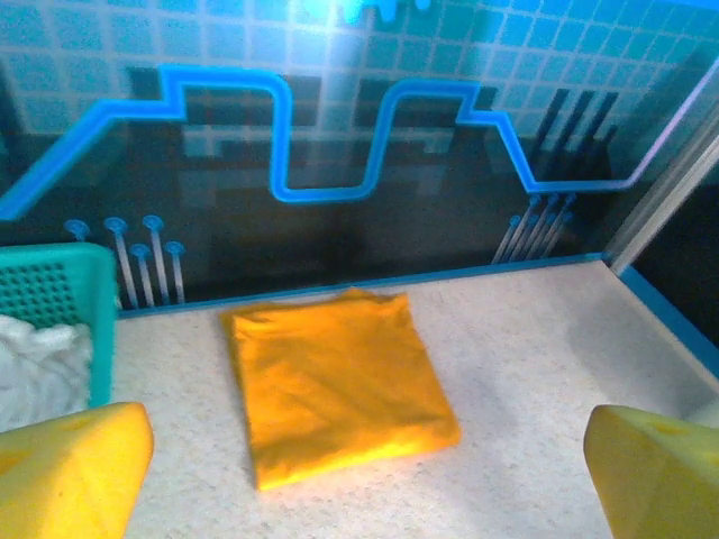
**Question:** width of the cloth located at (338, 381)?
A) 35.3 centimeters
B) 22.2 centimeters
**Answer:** B

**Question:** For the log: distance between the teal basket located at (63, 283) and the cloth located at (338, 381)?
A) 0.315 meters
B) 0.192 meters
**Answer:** A

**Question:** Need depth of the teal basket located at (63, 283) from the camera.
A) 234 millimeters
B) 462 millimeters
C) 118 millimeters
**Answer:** B

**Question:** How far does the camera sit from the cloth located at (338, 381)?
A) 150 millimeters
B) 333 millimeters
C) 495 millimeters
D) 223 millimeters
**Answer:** C

